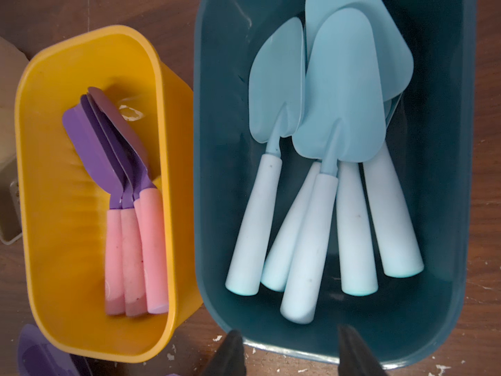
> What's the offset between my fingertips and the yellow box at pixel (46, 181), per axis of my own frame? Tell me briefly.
Roughly 24.3 cm left, 0.4 cm up and 16.3 cm forward.
